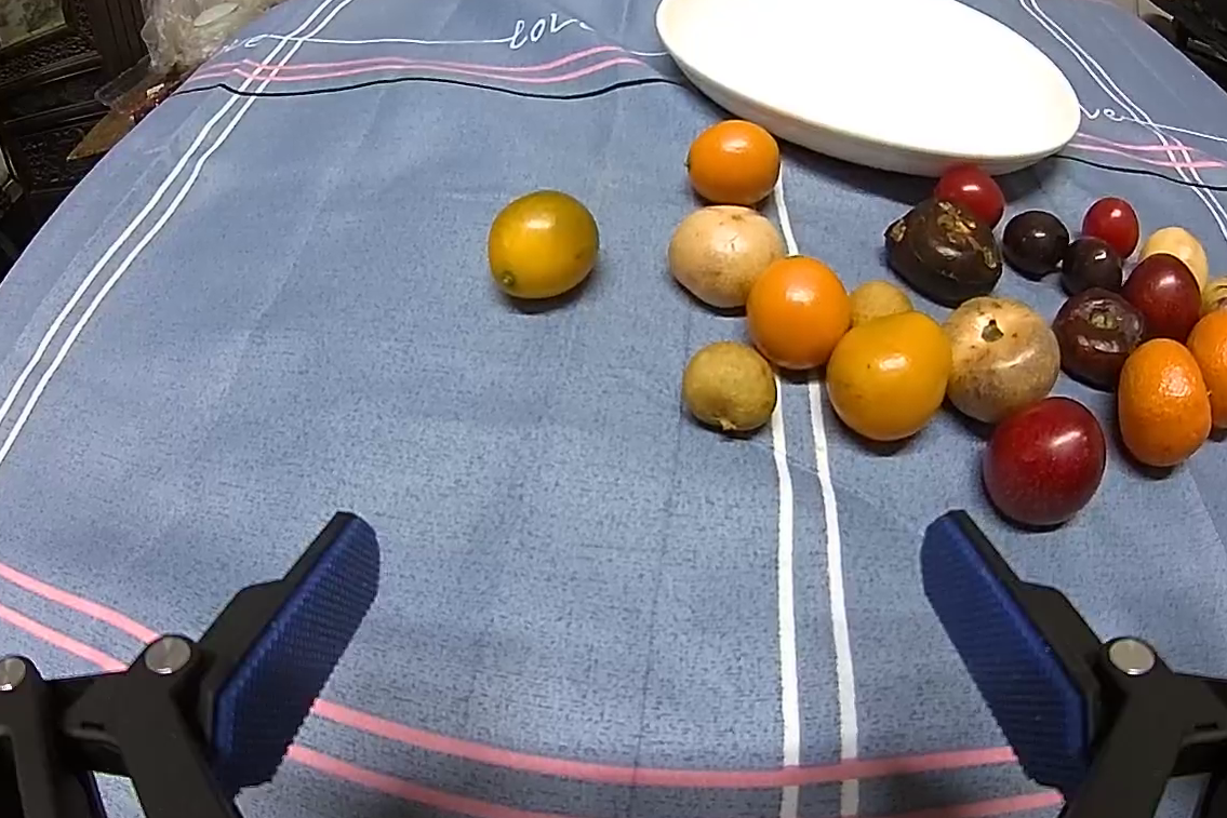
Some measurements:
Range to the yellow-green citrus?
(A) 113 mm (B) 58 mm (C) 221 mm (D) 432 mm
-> C
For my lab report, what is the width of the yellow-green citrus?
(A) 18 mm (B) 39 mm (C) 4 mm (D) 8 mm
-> B
